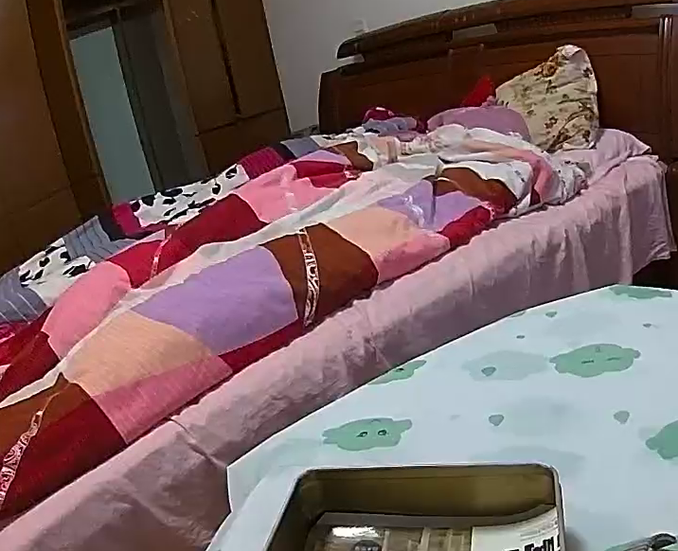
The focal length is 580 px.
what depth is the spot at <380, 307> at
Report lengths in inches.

~41.9 in

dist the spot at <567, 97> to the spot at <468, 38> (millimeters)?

~708 mm

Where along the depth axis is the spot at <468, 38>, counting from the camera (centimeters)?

~226.8 cm

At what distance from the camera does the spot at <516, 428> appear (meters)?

~0.386 m

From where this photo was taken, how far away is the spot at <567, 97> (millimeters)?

~1729 mm

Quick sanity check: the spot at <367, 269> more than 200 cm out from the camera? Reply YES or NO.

NO

